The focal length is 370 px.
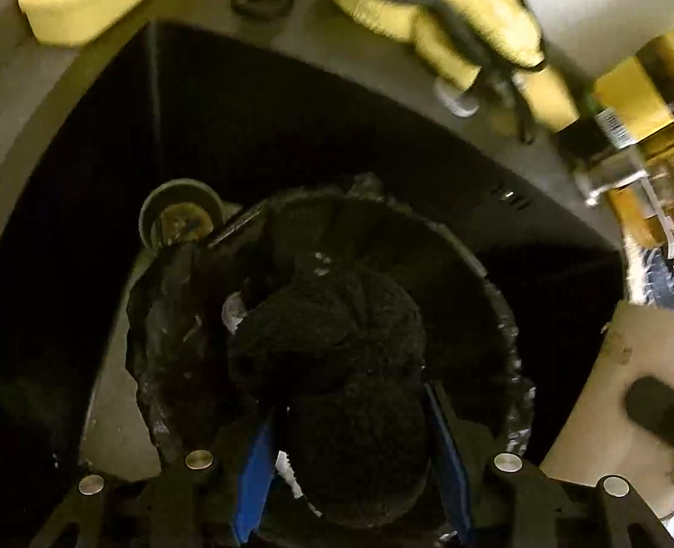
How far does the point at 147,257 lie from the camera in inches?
12.14

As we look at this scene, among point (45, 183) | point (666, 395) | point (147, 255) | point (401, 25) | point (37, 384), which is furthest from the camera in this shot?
point (147, 255)

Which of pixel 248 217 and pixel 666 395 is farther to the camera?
pixel 248 217

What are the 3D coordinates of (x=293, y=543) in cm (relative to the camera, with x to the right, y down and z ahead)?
(-2.6, 14.7, 16.7)

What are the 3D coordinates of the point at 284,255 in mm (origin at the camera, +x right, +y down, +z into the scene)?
(-38, -13, 270)

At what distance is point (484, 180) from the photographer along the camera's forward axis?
0.799 feet

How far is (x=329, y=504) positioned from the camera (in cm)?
9.3

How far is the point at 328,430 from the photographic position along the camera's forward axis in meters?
0.091

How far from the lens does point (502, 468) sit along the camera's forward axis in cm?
6.8

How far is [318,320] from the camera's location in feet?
0.319

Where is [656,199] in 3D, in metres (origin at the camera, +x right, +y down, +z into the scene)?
(0.248, -0.063, 0.212)

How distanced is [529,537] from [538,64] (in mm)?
275

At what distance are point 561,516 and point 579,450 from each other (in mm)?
74

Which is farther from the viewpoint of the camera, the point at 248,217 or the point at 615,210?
the point at 615,210

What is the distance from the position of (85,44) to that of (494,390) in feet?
1.131

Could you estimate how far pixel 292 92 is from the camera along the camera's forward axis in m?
0.212

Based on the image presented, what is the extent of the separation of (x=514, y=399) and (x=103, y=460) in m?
0.328

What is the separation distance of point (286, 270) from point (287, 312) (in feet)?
0.612

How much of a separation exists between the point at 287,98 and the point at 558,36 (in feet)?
0.795

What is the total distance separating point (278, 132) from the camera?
0.245m

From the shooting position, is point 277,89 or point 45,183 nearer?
point 45,183

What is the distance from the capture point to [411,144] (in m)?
0.231

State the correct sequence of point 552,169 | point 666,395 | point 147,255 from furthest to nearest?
point 147,255 > point 552,169 > point 666,395
